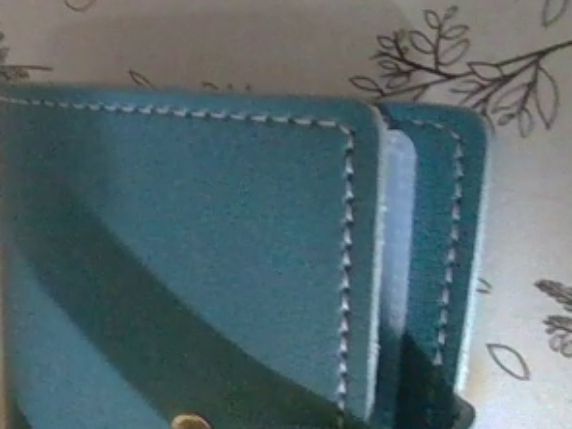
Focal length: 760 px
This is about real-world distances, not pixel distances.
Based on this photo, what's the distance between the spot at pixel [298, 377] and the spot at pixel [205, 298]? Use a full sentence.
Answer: Going straight from the spot at pixel [298, 377] to the spot at pixel [205, 298] covers 1.7 centimeters.
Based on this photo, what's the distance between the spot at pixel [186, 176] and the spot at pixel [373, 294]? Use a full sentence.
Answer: Going straight from the spot at pixel [186, 176] to the spot at pixel [373, 294] covers 3.1 centimeters.
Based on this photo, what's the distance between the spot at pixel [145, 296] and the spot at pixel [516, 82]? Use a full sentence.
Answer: Going straight from the spot at pixel [145, 296] to the spot at pixel [516, 82] covers 6.0 centimeters.
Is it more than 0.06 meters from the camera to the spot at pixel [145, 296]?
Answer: Yep
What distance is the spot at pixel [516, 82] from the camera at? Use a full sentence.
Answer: In camera coordinates, the spot at pixel [516, 82] has a depth of 10.6 centimeters.
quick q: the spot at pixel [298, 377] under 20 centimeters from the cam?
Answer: Yep
